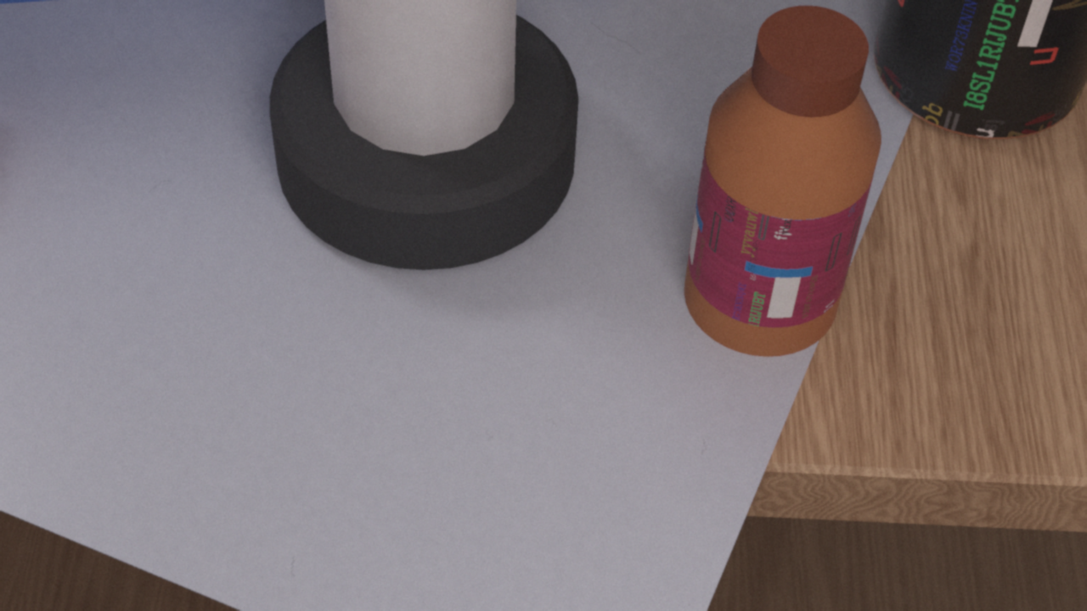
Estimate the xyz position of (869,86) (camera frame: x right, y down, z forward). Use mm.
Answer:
(115, -77, 608)

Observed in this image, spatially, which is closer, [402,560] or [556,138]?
[402,560]

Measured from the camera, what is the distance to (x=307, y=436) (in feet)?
1.674

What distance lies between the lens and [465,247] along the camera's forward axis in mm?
540

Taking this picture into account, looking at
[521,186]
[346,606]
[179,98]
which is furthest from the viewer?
[179,98]

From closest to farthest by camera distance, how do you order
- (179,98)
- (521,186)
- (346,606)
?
(346,606) < (521,186) < (179,98)

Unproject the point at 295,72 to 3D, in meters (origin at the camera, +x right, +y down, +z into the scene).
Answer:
(-0.080, -0.075, 0.555)

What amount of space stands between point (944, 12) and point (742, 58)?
8.3 centimetres

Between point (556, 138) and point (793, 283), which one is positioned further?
point (556, 138)

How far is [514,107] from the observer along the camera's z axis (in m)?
0.548

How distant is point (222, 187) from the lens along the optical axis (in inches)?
22.44

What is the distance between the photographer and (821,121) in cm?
46.6

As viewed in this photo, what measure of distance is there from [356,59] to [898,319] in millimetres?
188

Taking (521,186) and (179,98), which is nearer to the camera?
(521,186)

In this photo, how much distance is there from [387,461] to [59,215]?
0.145 meters

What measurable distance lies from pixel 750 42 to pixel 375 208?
0.559ft

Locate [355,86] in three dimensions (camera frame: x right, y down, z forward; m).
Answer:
(-0.057, -0.066, 0.522)

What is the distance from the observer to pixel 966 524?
530mm

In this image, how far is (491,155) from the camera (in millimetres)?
535

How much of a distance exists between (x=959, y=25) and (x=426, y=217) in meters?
0.184

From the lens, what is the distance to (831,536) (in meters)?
1.422

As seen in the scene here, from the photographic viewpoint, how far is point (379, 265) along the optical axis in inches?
21.71

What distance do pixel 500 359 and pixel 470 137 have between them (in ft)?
0.228
